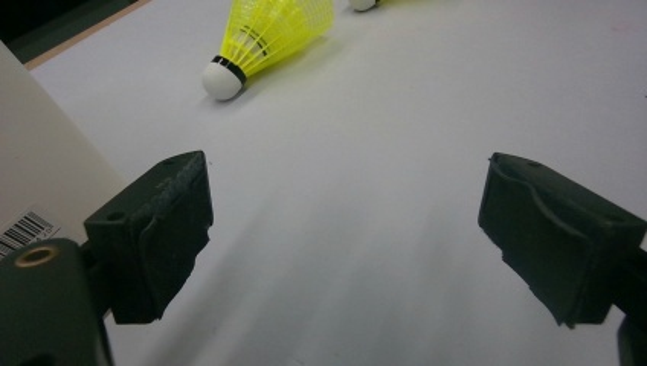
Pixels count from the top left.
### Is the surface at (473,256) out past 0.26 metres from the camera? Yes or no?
No

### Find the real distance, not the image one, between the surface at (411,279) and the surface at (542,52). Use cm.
18.7 centimetres

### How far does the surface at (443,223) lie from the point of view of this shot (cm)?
The depth is 14.4 centimetres.

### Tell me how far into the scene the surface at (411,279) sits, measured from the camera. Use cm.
It's about 13.0 centimetres away.

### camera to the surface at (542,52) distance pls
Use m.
0.216 metres from the camera.

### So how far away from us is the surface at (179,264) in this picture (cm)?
8.0 centimetres from the camera.

